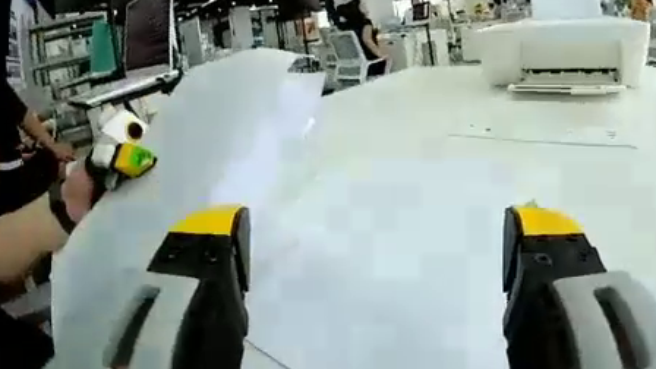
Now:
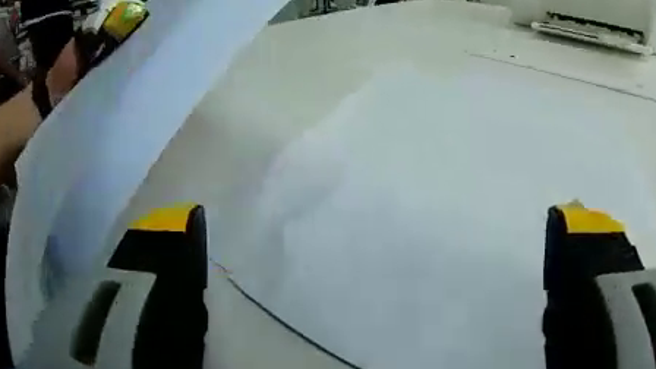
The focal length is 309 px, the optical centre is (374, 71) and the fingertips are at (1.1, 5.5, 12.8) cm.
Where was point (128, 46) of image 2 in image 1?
[144, 185]
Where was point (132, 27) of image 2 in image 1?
[142, 169]
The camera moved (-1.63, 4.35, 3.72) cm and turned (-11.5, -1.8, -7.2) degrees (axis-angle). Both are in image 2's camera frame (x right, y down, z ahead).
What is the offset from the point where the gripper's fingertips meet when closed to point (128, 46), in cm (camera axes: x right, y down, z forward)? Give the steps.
In image 1: (144, 185)
Lens distortion: too large to triangulate
Estimated depth ~ 14.8 cm
Right of the camera ~ -15.5 cm
Down from the camera ~ -1.6 cm
From the fingertips = (right, down, depth) - fingertips = (-15.5, -1.6, 14.8) - (1.1, 5.5, 12.8) = (-16.6, -7.1, 2.0) cm
Between the fingers? no
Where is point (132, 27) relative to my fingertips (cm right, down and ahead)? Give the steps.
In image 1: (142, 169)
Lens distortion: too large to triangulate
Estimated depth ~ 16.5 cm
Right of the camera ~ -16.9 cm
Down from the camera ~ -3.1 cm
From the fingertips = (right, down, depth) - fingertips = (-16.9, -3.1, 16.5) - (1.1, 5.5, 12.8) = (-18.0, -8.6, 3.7) cm
Between the fingers? no
